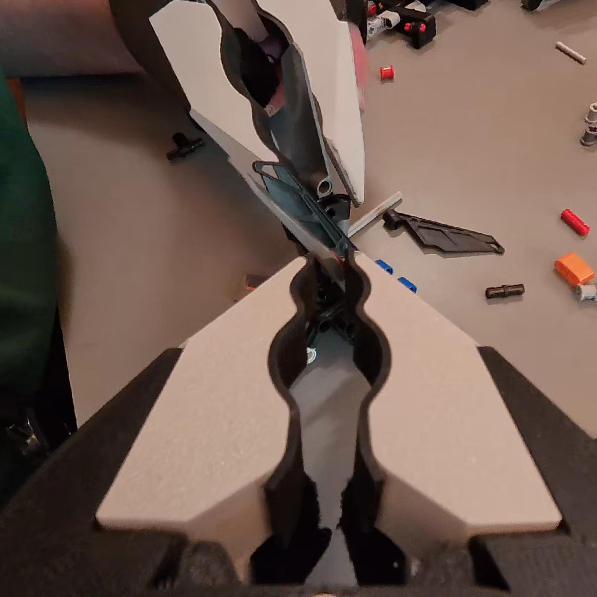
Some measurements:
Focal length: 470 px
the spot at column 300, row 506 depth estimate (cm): 17.6
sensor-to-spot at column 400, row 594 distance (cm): 5.1
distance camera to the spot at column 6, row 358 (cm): 21.2
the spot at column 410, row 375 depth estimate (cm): 8.6
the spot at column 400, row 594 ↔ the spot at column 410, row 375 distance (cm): 4.1
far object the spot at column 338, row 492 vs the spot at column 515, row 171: spot at column 515, row 171
